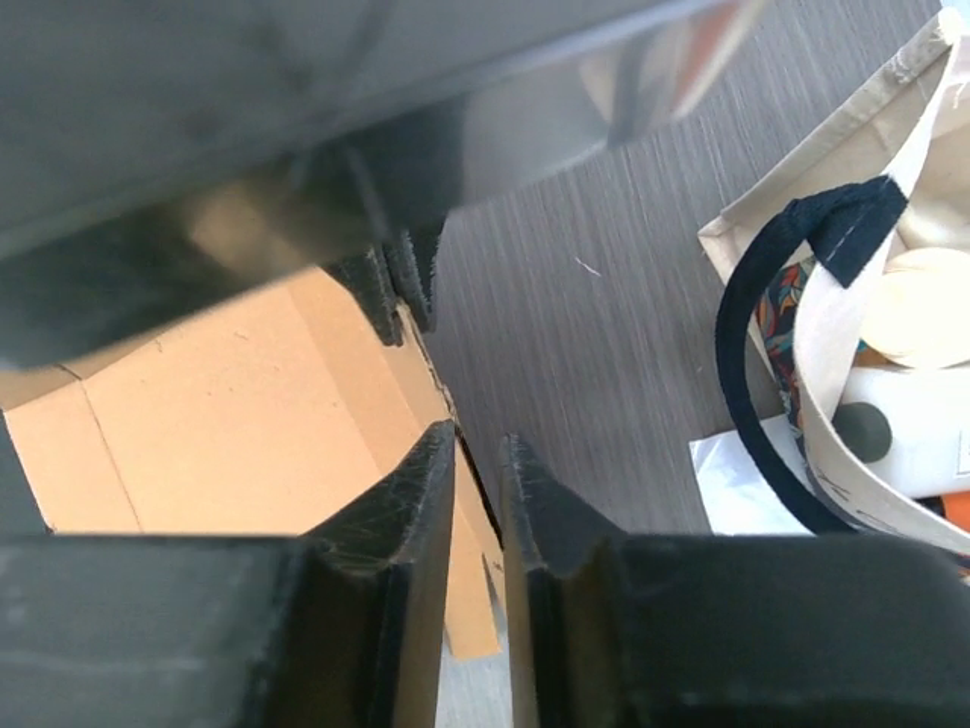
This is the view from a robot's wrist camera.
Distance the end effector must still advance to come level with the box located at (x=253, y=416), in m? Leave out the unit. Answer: 0.168
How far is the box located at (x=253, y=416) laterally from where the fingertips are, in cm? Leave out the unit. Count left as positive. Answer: 17.0
